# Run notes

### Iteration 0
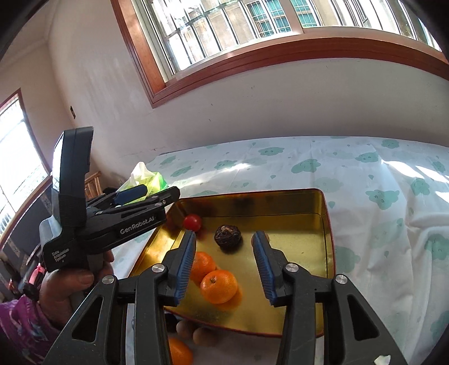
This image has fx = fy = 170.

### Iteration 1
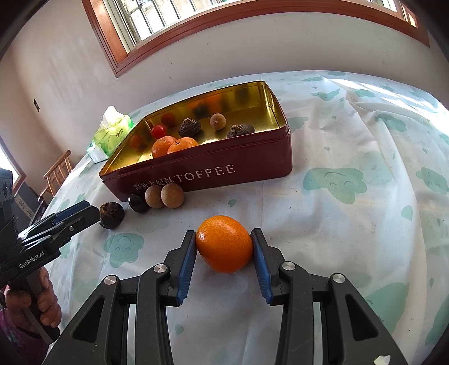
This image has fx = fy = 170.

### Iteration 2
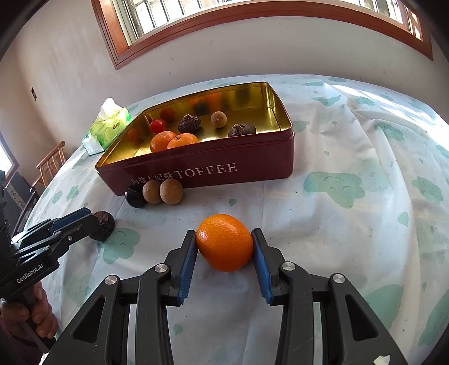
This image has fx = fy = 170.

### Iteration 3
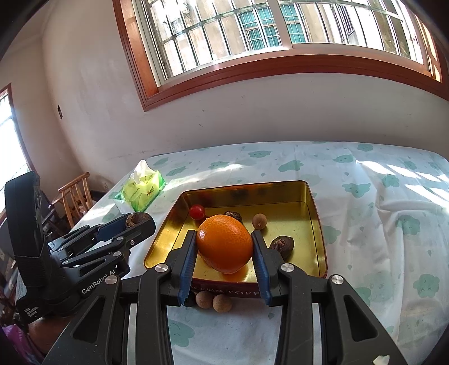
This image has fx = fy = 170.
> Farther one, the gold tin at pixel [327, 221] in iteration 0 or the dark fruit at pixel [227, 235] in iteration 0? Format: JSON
{"estimate": "dark fruit"}
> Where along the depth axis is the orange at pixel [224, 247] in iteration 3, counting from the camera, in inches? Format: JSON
{"estimate_in": 3.9}
